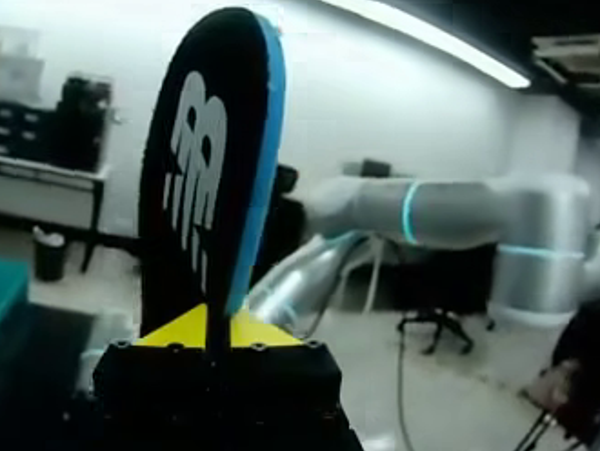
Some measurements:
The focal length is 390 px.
Query: How far into the scene is point 364,286, counting from the camera? In m, please. Leave out the unit.
Result: 3.70
Query: depth from camera for point 453,37
In m, please. Leave out the unit.
Result: 3.08
Query: For this photo, is point 542,164 or point 20,235 closer to the camera?
Result: point 20,235
Query: Is point 93,195 located more distant from the camera compared to point 386,120? (Y/N)
Result: N
Query: Guess how far point 126,250 is from the lens. In m, please. Leave out the unit.
Result: 3.02
Query: How far is point 93,195 from point 20,235? In m, please. Leave out the unit.
Result: 0.80
